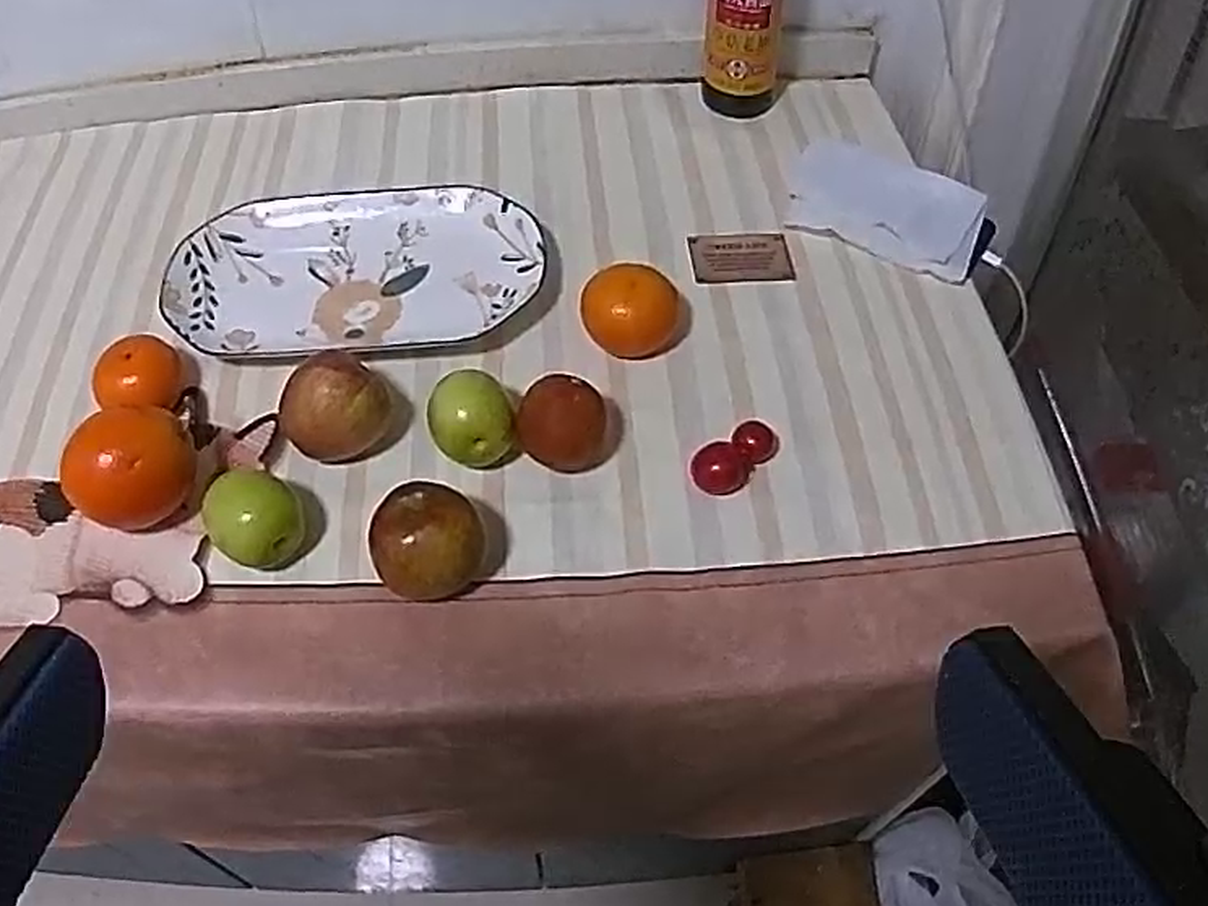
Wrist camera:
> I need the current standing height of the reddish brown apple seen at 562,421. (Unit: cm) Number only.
4.8
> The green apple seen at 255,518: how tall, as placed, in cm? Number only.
4.7
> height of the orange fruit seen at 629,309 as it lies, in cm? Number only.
4.6
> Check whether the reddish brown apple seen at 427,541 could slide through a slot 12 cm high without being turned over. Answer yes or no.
yes
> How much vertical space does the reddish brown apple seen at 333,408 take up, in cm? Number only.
6.1
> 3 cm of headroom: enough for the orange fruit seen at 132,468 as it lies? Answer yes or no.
no
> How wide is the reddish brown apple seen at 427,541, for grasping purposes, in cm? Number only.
6.3
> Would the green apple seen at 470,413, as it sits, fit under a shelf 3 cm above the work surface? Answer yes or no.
no
